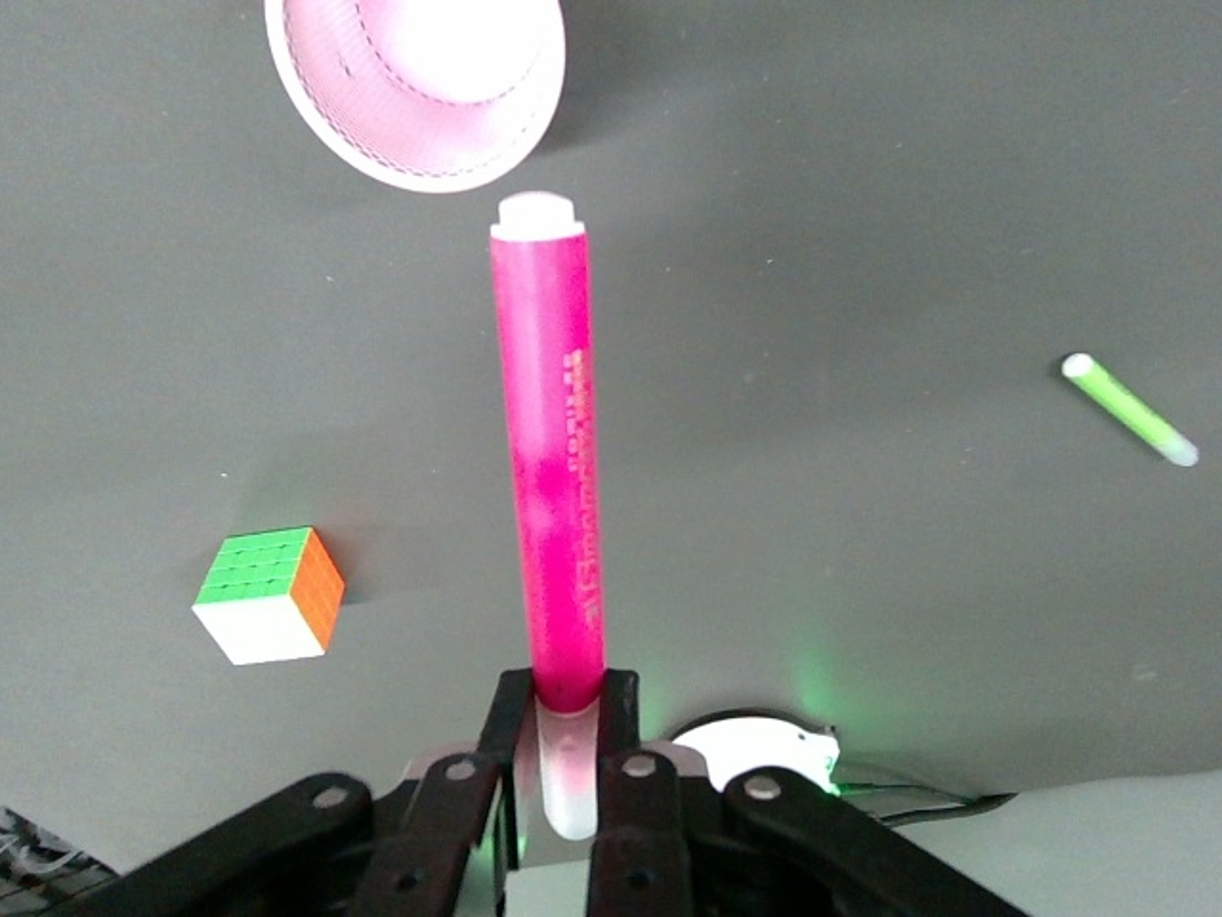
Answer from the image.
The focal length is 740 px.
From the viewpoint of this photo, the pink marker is 11.5 centimetres away.
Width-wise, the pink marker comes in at 1.5 centimetres.
